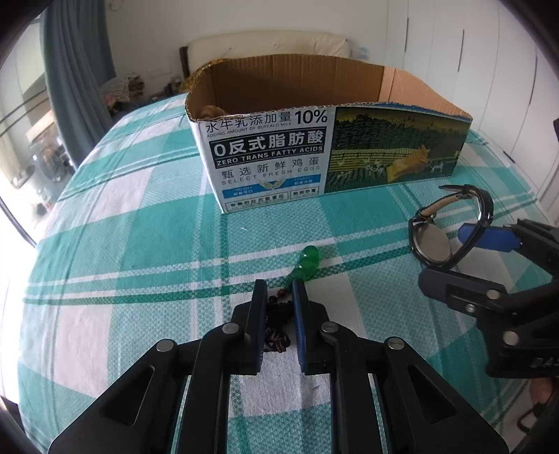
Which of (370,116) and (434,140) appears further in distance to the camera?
(434,140)

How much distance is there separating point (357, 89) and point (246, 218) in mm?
293

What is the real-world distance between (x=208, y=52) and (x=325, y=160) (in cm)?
221.7

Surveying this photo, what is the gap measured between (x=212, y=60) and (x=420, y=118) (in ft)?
7.181

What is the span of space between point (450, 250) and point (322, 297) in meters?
0.113

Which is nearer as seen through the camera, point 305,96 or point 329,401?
point 329,401

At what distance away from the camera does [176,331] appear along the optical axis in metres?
0.111

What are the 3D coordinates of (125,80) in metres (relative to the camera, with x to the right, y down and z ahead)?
(-1.446, -1.429, 1.274)

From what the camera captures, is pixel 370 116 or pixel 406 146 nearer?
pixel 370 116

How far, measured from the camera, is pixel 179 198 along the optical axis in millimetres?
186

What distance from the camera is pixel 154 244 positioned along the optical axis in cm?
15.3

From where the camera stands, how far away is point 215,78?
0.227m

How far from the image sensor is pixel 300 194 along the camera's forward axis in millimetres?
173

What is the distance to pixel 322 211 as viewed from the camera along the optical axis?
0.169 metres

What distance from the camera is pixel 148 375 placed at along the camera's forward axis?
0.172 ft

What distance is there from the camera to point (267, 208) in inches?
6.78

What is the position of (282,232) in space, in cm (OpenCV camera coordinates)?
(0.3, 0.1, 15.7)

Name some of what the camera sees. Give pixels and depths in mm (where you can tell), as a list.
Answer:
- dark beaded necklace (277, 323)
- checked bedspread (139, 251): 149 mm
- green pendant (304, 263): 133 mm
